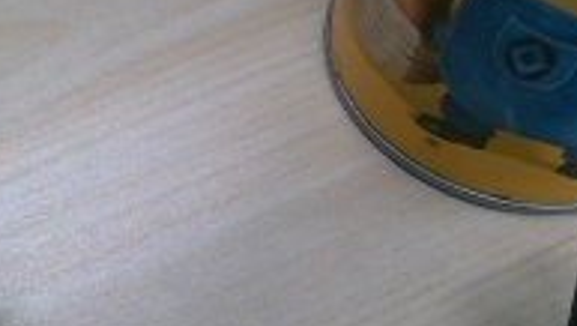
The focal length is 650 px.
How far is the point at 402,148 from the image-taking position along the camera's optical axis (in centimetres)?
11.3

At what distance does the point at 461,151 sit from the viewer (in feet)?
0.347

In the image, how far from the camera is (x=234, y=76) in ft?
0.406

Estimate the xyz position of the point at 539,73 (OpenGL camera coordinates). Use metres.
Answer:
(0.031, 0.011, -0.088)

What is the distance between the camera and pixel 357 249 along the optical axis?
10.8cm

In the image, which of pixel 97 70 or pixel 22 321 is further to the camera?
pixel 97 70

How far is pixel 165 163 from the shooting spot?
0.367ft

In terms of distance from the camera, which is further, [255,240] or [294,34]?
[294,34]

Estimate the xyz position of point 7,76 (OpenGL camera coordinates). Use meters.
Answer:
(-0.053, 0.016, -0.118)

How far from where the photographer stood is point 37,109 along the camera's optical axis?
0.376 ft

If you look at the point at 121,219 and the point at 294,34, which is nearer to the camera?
the point at 121,219

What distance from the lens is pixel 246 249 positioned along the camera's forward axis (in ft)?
0.346

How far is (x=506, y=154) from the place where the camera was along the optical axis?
4.03 inches

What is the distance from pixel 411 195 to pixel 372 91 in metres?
0.019

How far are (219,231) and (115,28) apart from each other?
0.048 meters

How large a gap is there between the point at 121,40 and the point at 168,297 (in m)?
0.054

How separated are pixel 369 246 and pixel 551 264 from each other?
30mm

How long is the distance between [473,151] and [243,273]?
40 millimetres

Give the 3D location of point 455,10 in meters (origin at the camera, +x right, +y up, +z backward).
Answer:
(0.021, 0.019, -0.089)

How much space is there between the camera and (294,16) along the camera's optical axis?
133 mm
